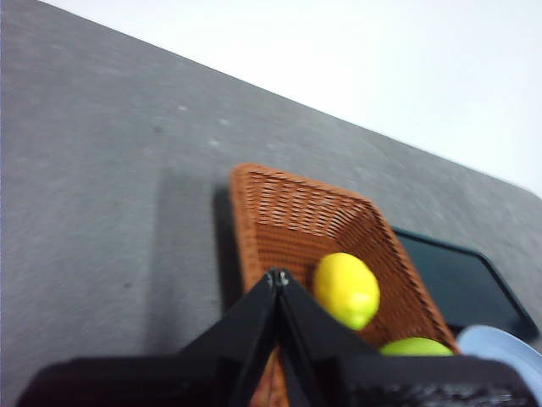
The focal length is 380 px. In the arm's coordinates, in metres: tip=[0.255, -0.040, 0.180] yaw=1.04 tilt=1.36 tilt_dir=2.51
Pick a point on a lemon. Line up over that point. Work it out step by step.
Lemon: pixel (346, 289)
Going straight down, the gripper lands: below the picture
Offset right in the picture: about 0.117 m
Offset up in the picture: about 0.138 m
Picture right, in the arm's axes = (cos(yaw), sin(yaw)) = (cos(1.04), sin(1.04)) = (0.506, 0.862)
Picture up, in the arm's axes = (-sin(yaw), cos(yaw)) = (-0.862, 0.506)
Move = offset right * picture right + offset up * picture up = 0.117 * (0.506, 0.862) + 0.138 * (-0.862, 0.506) = (-0.060, 0.171) m
Goal = tip + move = (0.255, -0.040) + (-0.060, 0.171) = (0.195, 0.131) m
Length of the move = sqrt((-0.060)^2 + 0.171^2) = 0.181 m
Already lined up (within 0.02 m)? 0.181 >= 0.02, so no
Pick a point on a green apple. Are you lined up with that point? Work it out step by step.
Green apple: pixel (415, 348)
Going straight down, the gripper lands: below the picture
Offset right in the picture: about 0.161 m
Offset up in the picture: about 0.087 m
Picture right, in the arm's axes = (cos(yaw), sin(yaw)) = (cos(1.04), sin(1.04)) = (0.506, 0.862)
Picture up, in the arm's axes = (-sin(yaw), cos(yaw)) = (-0.862, 0.506)
Move = offset right * picture right + offset up * picture up = 0.161 * (0.506, 0.862) + 0.087 * (-0.862, 0.506) = (0.006, 0.183) m
Goal = tip + move = (0.255, -0.040) + (0.006, 0.183) = (0.261, 0.143) m
Length of the move = sqrt(0.006^2 + 0.183^2) = 0.183 m
Lined up (within 0.02 m)? 0.183 >= 0.02, so no
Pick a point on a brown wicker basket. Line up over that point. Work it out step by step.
Brown wicker basket: pixel (291, 215)
Going straight down, the gripper lands: below the picture
Offset right in the picture: about 0.081 m
Offset up in the picture: about 0.257 m
Picture right, in the arm's axes = (cos(yaw), sin(yaw)) = (cos(1.04), sin(1.04)) = (0.506, 0.862)
Picture up, in the arm's axes = (-sin(yaw), cos(yaw)) = (-0.862, 0.506)
Move = offset right * picture right + offset up * picture up = 0.081 * (0.506, 0.862) + 0.257 * (-0.862, 0.506) = (-0.181, 0.200) m
Goal = tip + move = (0.255, -0.040) + (-0.181, 0.200) = (0.074, 0.160) m
Length of the move = sqrt((-0.181)^2 + 0.200^2) = 0.270 m
Already lined up (within 0.02 m)? 0.270 >= 0.02, so no
